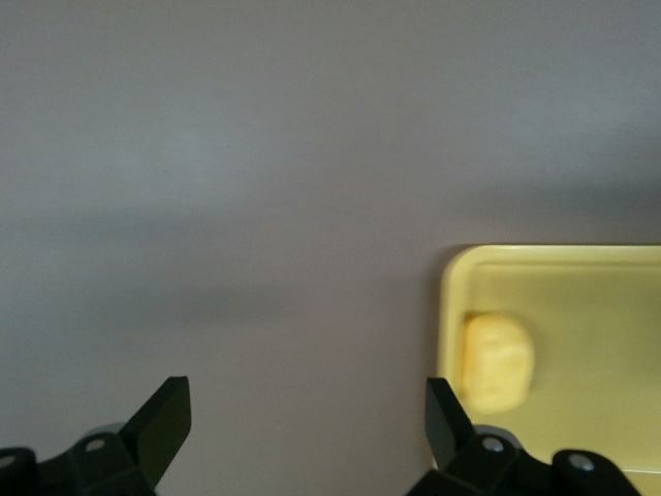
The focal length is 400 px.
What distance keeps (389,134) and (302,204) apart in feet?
0.347

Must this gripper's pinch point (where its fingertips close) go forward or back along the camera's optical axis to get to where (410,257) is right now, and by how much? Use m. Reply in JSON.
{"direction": "forward", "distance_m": 0.226}

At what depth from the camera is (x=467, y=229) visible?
1.242 feet

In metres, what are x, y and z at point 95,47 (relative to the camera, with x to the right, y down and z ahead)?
(-0.233, -0.201, 0.389)

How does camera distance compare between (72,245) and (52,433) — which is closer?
(72,245)

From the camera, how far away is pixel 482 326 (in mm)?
370

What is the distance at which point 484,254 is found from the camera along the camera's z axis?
359 mm

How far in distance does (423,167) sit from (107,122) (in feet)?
1.044

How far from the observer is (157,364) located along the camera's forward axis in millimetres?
447

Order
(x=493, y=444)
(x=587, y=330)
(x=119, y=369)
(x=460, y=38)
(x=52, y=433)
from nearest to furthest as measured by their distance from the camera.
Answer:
1. (x=493, y=444)
2. (x=460, y=38)
3. (x=587, y=330)
4. (x=119, y=369)
5. (x=52, y=433)

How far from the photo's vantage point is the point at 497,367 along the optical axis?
362 millimetres

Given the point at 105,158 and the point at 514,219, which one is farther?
the point at 105,158

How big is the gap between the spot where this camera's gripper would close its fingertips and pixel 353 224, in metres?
0.246

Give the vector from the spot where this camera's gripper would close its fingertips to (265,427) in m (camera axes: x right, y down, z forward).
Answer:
(-0.065, 0.133, 0.281)

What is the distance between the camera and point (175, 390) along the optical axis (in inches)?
5.41

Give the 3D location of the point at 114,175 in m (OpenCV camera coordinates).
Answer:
(-0.227, -0.080, 0.412)

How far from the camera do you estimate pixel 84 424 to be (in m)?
0.476

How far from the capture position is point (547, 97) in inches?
13.69

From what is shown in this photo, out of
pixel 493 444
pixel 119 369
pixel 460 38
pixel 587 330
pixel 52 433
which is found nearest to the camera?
pixel 493 444

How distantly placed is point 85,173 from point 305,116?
24.0cm

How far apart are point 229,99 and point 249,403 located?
1.048 ft

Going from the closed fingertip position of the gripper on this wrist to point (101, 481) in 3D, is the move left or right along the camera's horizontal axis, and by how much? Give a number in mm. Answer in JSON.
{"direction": "left", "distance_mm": 40}

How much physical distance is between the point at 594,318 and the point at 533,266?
0.079 meters

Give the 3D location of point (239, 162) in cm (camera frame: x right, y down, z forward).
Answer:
(-9.3, -8.8, 39.3)

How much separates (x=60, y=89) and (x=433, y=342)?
1.494 feet

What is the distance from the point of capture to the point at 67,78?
39.8 cm
